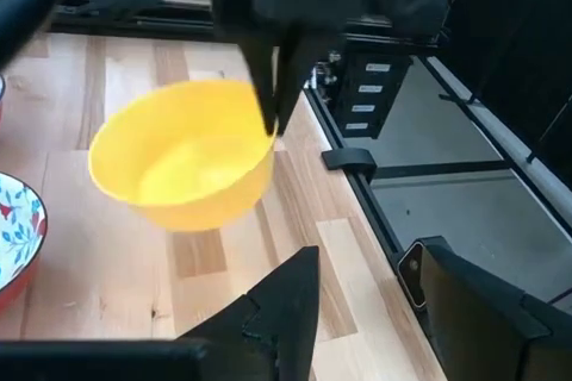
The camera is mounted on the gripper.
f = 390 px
On which side, left or right, of the fingers is the yellow bowl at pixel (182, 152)?
Left

In the direction the fingers point, how far is the yellow bowl ahead of the jaws?
Approximately 8 inches

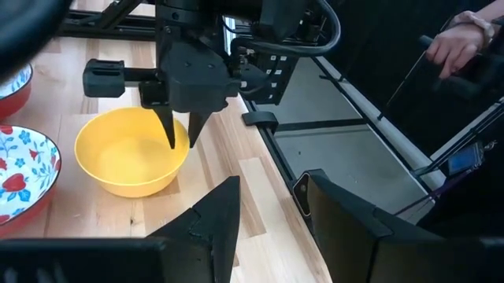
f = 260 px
On which side, left or right, of the fingers is the floral bowl at pixel (30, 157)?
Left

In the direction the fingers point, how far is the floral bowl at pixel (30, 157) ahead of the jaws?
Approximately 6 inches

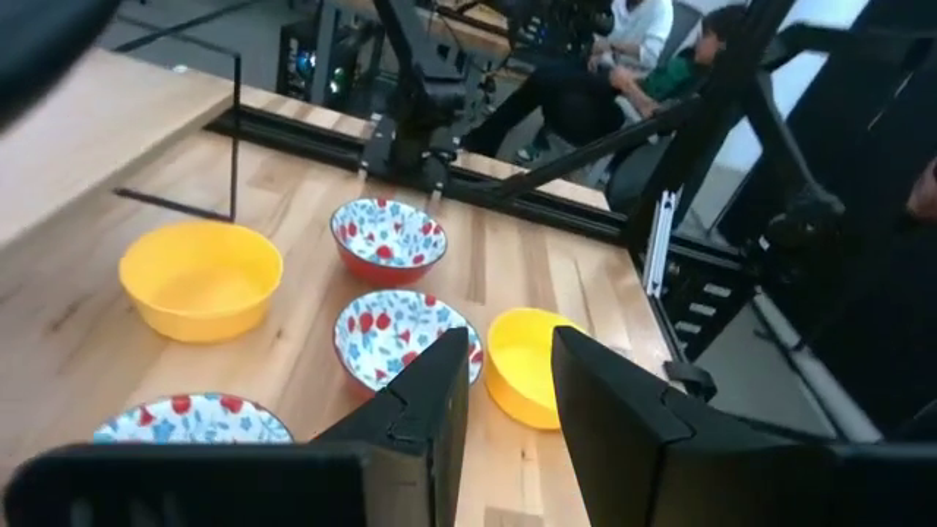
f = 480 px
On which side, left or right, of the fingers is the yellow bowl at pixel (202, 265)?
Left

In the direction the fingers point, how far is the yellow bowl at pixel (202, 265) ahead of the jaws?
Approximately 12 inches

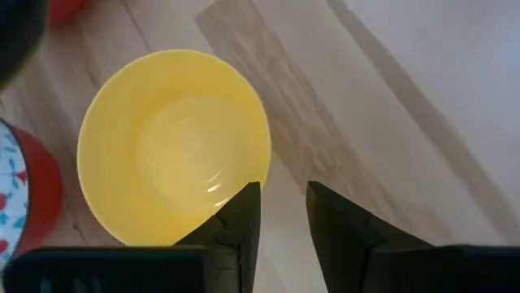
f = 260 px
On which side, left or right, of the fingers is the yellow bowl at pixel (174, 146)?
Left

In the direction the fingers point, how far is the yellow bowl ahead of the jaws?
Approximately 3 inches

